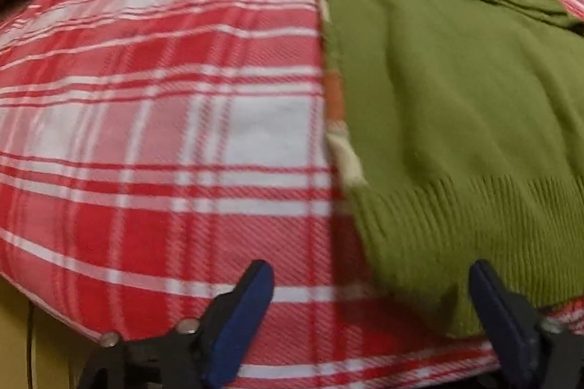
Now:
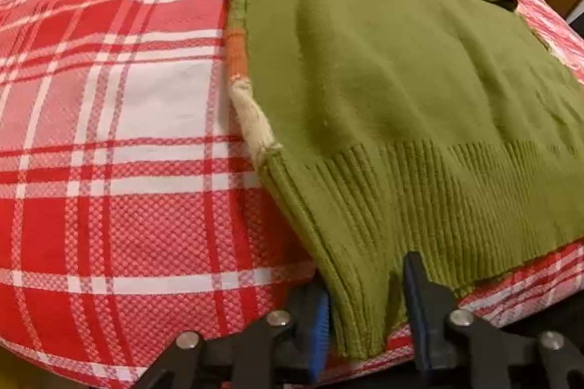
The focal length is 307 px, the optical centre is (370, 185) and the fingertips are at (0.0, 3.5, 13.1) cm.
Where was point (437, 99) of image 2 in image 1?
[515, 136]
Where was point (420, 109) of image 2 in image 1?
[500, 146]
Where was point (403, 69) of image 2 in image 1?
[484, 106]
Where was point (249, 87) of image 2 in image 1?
[346, 132]
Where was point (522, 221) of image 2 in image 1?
out of view
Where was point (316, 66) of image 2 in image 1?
[406, 105]
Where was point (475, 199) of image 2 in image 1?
[545, 231]
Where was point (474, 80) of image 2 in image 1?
[549, 115]
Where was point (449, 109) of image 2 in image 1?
[525, 145]
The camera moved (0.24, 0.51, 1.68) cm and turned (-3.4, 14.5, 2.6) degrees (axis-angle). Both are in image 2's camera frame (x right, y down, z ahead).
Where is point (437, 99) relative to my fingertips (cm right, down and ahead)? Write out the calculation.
Same point in image 1: (515, 136)
Lens distortion: significant, but it mostly cancels in the depth
Corrected for the turn = (515, 136) rotated by (3.4, -14.5, -2.6) degrees = (427, 117)
Parallax in y = 117 - 99 = 18 px
Pixels from centre = 117 - 185 = -68 px
Depth = (focal length * move down - pixels from centre * move ahead) / parallax = (307 * 0.51 - (-68) * 1.68) / 18 = (156.57 - (-114.24)) / 18 = 270.81 / 18 = 15.0 cm
Right of the camera ≈ 3.5 cm
Down from the camera ≈ -4.4 cm
From the fingertips = (right, down, depth) - fingertips = (3.5, -4.4, 15.0) - (0.0, 3.5, 13.1) = (3.5, -7.9, 1.9) cm
Between the fingers? no
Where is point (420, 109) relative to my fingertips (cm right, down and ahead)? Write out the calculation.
Same point in image 1: (500, 146)
Lens distortion: small
Corrected for the turn = (500, 146) rotated by (3.4, -14.5, -2.6) degrees = (414, 127)
Parallax in y = 127 - 109 = 18 px
Pixels from centre = 127 - 185 = -58 px
Depth = (focal length * move down - pixels from centre * move ahead) / parallax = (307 * 0.51 - (-58) * 1.68) / 18 = (156.57 - (-97.44)) / 18 = 254.01 / 18 = 14.1 cm
Right of the camera ≈ 2.4 cm
Down from the camera ≈ -3.6 cm
From the fingertips = (right, down, depth) - fingertips = (2.4, -3.6, 14.1) - (0.0, 3.5, 13.1) = (2.4, -7.1, 1.0) cm
Between the fingers? no
